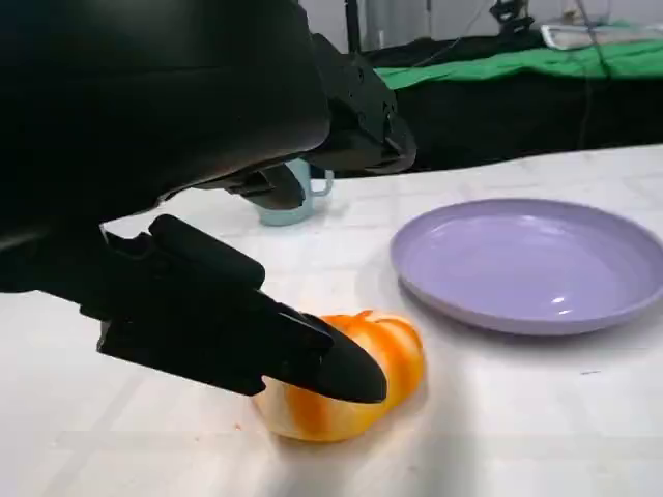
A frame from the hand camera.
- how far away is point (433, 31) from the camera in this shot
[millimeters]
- ~1801 millimeters
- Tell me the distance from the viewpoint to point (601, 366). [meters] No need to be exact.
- ~0.24 meters
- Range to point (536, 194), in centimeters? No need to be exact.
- ~47 centimeters
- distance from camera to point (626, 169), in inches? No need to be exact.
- ~20 inches
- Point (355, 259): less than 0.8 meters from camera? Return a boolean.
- True
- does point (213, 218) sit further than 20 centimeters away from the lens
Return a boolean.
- True
